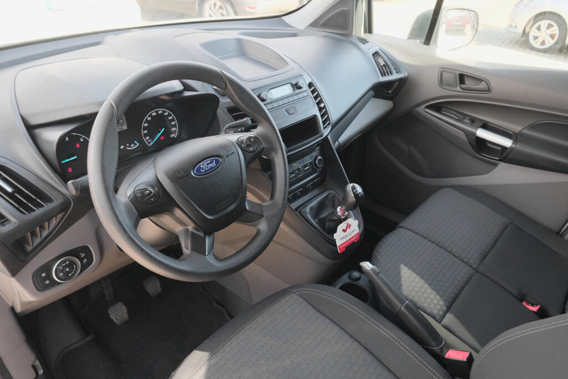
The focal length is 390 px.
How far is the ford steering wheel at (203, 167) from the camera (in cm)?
70.2
